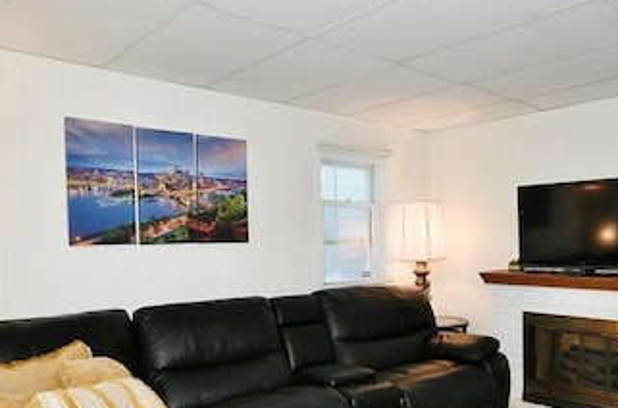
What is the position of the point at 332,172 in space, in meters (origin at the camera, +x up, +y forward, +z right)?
(0.26, 4.83, 0.23)

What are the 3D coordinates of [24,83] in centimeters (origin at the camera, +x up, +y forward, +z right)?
(65, 352, -152)

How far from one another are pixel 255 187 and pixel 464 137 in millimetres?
2063

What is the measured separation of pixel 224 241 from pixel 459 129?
2.45m

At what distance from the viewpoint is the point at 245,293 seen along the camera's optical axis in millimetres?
4198

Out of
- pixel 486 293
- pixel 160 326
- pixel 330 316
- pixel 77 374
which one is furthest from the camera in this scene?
pixel 486 293

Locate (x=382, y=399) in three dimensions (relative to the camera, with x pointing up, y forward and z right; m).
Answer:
(-1.10, 3.05, 0.42)

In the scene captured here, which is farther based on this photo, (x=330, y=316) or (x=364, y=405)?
(x=330, y=316)

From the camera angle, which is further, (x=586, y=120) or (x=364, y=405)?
(x=586, y=120)

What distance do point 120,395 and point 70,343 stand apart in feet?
2.01

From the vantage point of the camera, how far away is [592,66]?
3.27 m

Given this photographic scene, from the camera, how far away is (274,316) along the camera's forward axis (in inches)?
147

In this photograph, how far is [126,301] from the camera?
12.3 ft

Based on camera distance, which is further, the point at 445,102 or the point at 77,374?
the point at 445,102

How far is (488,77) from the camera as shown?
358cm

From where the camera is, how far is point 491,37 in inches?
114

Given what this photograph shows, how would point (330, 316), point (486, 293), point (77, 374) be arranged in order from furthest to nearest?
point (486, 293), point (330, 316), point (77, 374)

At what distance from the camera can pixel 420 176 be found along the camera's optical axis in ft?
17.5

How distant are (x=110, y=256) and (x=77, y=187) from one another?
1.48 feet

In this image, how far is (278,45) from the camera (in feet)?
10.4

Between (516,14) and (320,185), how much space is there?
237 cm

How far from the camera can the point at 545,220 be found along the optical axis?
13.7ft

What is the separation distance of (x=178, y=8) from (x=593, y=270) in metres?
3.20
